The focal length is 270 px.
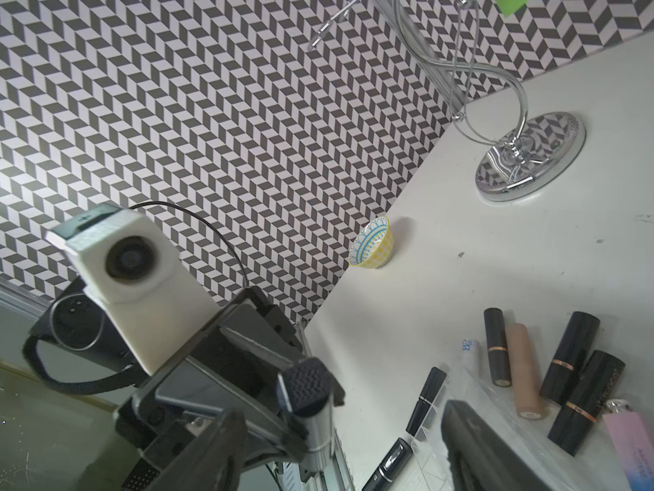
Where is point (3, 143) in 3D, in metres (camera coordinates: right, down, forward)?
(-0.595, -0.173, 0.513)

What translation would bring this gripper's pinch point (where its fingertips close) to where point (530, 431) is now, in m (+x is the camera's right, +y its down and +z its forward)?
(0.174, 0.096, 0.136)

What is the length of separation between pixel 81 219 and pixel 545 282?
15.49 inches

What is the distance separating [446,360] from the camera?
0.331m

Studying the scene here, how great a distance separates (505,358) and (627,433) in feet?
0.311

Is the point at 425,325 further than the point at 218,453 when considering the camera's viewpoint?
Yes

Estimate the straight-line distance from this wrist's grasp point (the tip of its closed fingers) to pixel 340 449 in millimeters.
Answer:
356

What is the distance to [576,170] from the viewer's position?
0.351 m

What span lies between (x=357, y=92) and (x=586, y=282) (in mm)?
596

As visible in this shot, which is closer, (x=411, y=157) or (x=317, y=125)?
(x=317, y=125)

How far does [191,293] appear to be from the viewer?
0.514 feet

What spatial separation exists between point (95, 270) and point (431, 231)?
488mm

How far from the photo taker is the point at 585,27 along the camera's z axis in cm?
44.9

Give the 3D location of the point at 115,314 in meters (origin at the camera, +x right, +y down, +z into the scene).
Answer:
(-0.101, 0.031, 0.129)

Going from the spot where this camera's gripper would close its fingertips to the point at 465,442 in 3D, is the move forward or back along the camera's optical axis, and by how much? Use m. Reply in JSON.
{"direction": "back", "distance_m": 0.021}

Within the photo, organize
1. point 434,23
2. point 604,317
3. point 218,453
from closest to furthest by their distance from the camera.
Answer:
point 218,453, point 604,317, point 434,23

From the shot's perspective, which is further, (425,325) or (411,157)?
(411,157)

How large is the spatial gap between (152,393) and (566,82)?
2.171 ft

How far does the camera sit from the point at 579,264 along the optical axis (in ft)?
0.919

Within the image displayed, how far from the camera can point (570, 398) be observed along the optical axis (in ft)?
0.693

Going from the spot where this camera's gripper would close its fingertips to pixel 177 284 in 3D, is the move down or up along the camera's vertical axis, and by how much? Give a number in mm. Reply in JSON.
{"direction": "up", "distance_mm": 34}

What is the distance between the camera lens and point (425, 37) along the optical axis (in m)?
0.678

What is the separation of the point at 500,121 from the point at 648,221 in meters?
0.356

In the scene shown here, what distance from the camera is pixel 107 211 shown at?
13.2 cm

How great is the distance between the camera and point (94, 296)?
132mm

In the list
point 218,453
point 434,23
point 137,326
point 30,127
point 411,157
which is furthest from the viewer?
point 411,157

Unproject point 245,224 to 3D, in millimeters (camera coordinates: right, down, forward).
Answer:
(-195, -45, 667)
